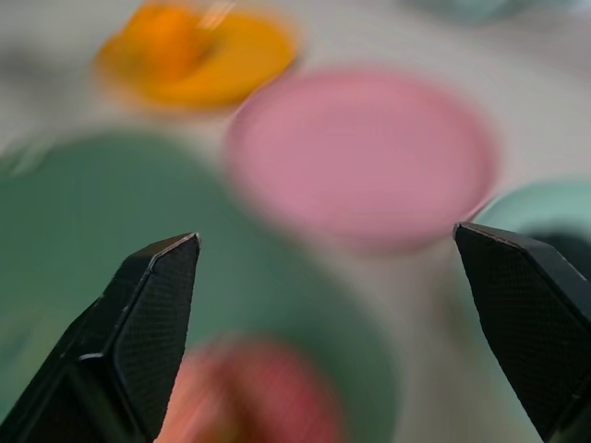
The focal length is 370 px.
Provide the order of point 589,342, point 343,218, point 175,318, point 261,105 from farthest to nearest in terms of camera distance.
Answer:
point 261,105 → point 343,218 → point 175,318 → point 589,342

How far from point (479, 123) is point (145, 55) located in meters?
0.314

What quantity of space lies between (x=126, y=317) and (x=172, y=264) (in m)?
0.020

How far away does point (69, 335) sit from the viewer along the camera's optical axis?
60 millimetres

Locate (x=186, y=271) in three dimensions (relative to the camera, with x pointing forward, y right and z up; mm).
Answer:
(90, -26, -12)

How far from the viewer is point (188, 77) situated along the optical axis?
0.356m

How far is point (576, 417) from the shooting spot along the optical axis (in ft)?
0.200

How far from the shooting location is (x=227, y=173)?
0.950 feet

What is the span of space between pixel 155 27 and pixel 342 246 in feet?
0.853

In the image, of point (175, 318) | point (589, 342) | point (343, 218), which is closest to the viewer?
point (589, 342)

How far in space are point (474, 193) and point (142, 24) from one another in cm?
31.6

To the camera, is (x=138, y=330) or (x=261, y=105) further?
(x=261, y=105)

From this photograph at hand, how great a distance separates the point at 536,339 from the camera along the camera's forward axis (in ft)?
0.226

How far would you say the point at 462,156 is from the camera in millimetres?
291

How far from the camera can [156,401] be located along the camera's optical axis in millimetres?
69

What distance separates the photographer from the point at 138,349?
64 mm

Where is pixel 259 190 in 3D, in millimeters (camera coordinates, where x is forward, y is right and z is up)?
(275, -24, 23)

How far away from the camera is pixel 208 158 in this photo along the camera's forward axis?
11.92 inches

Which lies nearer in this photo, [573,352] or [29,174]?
[573,352]

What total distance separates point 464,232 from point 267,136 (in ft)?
0.795

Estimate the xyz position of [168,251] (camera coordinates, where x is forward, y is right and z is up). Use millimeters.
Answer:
(81, -27, -7)

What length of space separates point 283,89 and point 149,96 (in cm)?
12.9
